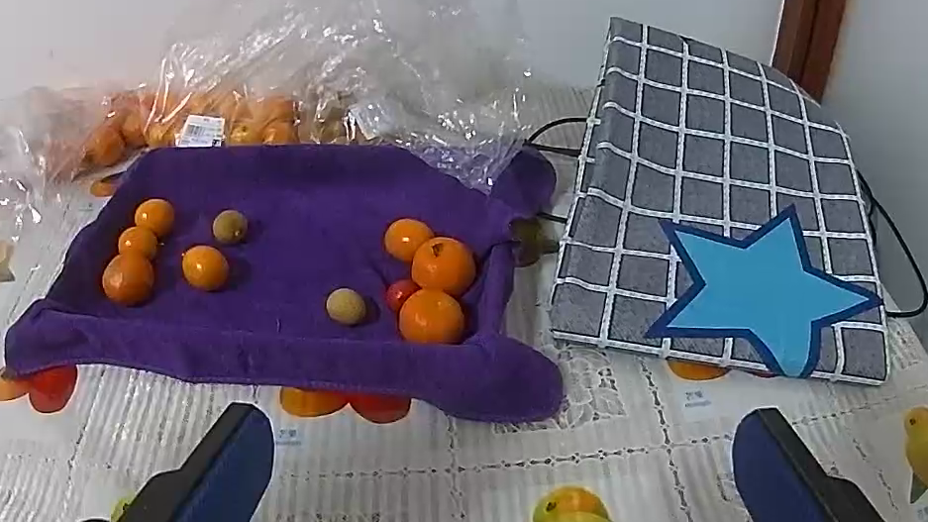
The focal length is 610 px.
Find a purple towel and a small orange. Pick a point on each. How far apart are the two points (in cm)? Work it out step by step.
Purple towel: at (318, 203), depth ≈ 48.4 cm
Small orange: at (428, 320), depth ≈ 36.2 cm
Difference in the image plane ≈ 13.3 cm
Depth difference = 48.4 - 36.2 = 12.2 cm
Straight-line distance = sqrt(difference in the image plane^2 + depth difference^2) = sqrt(13.3^2 + 12.2^2) = 18.0 cm
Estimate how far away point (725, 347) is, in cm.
35.8
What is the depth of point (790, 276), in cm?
39.8
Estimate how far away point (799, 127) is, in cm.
49.0
